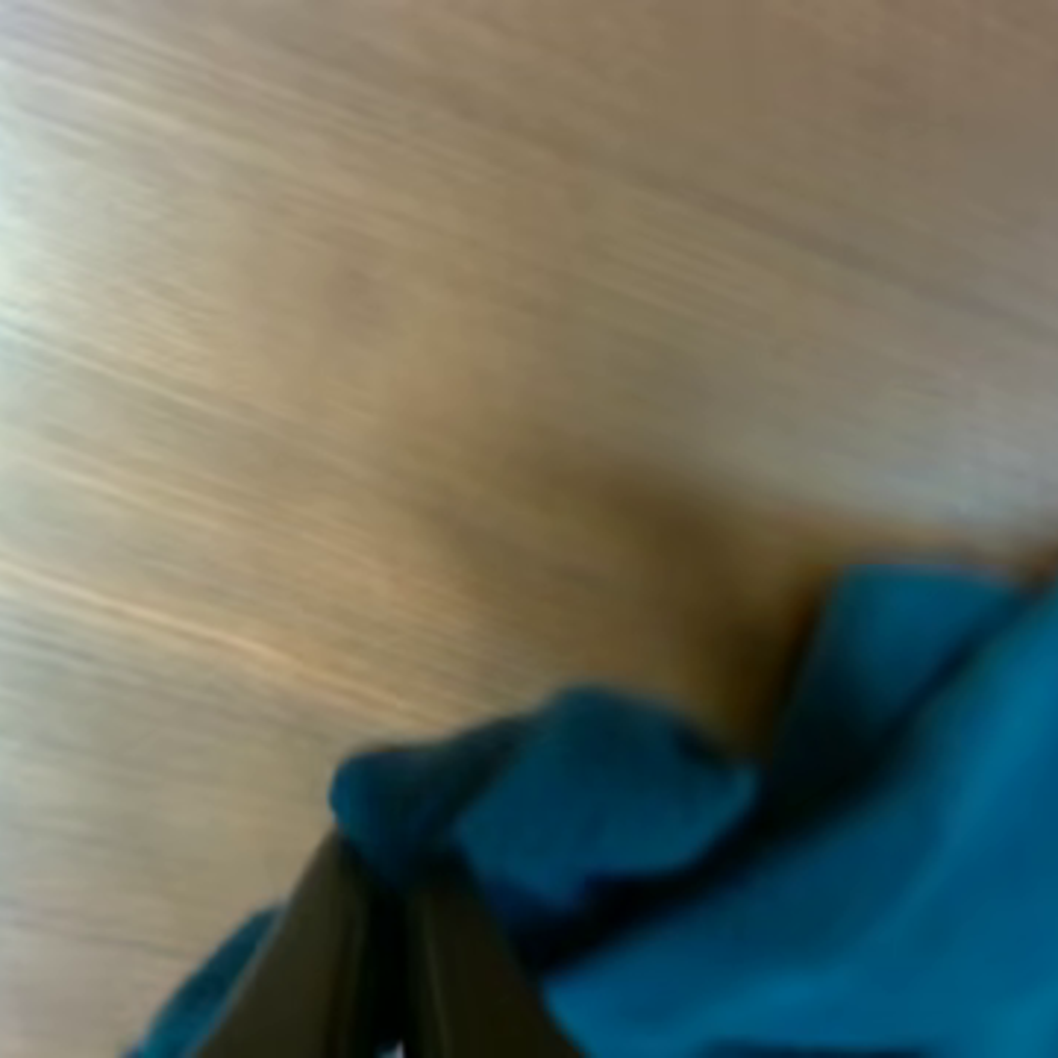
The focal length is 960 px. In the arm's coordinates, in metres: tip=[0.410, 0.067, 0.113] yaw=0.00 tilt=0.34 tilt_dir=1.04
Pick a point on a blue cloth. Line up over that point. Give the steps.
Blue cloth: at (1015, 865)
Where the gripper would land: (295, 591)
Offset right in the image ~ 0.192 m
Offset up in the image ~ -0.079 m
Image right, in the arm's axes = (cos(yaw), sin(yaw)) = (cos(0.00), sin(0.00)) = (1.000, 0.000)
Image up, in the arm's axes = (-sin(yaw), cos(yaw)) = (0.000, 1.000)
Move = offset right * image right + offset up * image up = 0.192 * (1.000, 0.000) + (-0.079) * (0.000, 1.000) = (0.192, -0.079) m
New position = tip + move = (0.410, 0.067) + (0.192, -0.079) = (0.602, -0.012) m
Distance to move = sqrt(0.192**2 + (-0.079)**2) = 0.208 m
Lined up already (within 0.02 m)? 0.208 >= 0.02, so no
